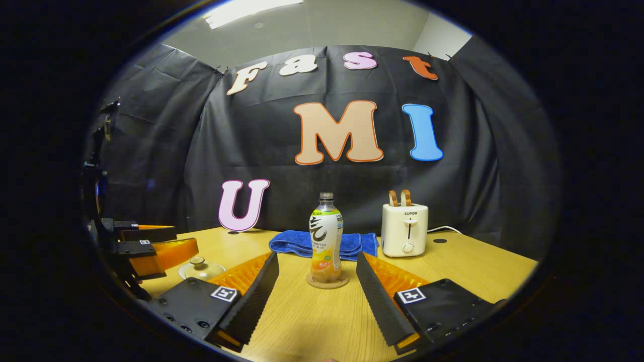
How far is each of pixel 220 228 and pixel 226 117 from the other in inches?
29.97

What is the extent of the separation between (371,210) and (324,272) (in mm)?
420

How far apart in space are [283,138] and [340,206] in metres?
0.45

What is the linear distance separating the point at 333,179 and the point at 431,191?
43.0 centimetres

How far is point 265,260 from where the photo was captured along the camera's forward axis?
0.12 metres

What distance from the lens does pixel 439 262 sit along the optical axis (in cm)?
31.1

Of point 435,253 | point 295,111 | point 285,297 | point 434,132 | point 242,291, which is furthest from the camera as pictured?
point 295,111

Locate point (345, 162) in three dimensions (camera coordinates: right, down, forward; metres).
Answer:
(0.097, -0.108, 0.659)

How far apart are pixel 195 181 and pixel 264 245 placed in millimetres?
702

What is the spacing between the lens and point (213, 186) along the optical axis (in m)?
0.81

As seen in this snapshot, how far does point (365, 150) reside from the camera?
2.082ft

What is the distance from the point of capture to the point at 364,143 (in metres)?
0.64

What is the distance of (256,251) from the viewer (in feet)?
1.54

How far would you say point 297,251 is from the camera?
0.46 metres

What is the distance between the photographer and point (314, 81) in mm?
709

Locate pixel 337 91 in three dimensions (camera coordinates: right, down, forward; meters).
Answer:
(0.078, -0.546, 0.690)

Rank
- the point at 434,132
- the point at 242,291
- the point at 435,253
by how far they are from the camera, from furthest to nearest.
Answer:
the point at 434,132 → the point at 435,253 → the point at 242,291

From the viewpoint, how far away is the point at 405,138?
59.8 centimetres

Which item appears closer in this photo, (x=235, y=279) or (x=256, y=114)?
(x=235, y=279)

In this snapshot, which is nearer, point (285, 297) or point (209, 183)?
point (285, 297)

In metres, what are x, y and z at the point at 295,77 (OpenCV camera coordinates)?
(-0.160, -0.712, 0.730)

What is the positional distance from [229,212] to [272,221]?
9.64 inches

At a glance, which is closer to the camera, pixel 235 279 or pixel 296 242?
pixel 235 279
